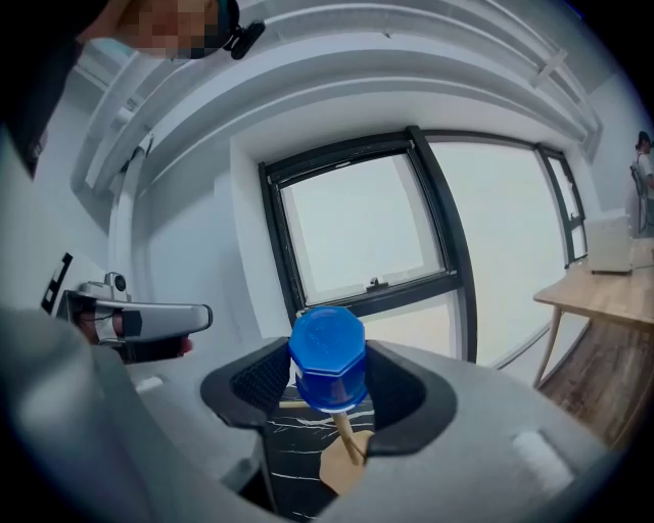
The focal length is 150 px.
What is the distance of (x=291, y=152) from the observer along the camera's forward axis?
76.4cm

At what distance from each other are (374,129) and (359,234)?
62.2 centimetres

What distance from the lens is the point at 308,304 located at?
80.1 cm

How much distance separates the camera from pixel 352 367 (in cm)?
7.6

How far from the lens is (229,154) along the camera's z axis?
503 mm

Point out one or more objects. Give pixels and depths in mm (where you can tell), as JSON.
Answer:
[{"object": "mug tree", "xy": [347, 441]}, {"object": "blue cup", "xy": [328, 361], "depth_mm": 78}]

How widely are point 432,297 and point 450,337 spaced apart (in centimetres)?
30.2

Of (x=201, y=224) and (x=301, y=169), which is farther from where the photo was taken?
(x=301, y=169)

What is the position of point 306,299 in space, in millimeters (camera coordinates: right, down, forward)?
(-120, 201, 805)

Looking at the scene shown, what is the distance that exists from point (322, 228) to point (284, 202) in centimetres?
26.6

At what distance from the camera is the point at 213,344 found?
19.81 inches

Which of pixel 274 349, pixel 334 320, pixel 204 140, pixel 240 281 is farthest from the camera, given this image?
pixel 204 140

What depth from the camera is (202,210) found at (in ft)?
1.703

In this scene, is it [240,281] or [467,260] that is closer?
[240,281]

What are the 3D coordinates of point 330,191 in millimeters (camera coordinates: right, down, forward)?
(11, -399, 823)

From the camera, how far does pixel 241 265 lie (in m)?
0.484

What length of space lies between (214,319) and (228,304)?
0.355 feet

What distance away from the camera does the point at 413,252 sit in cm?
77.8
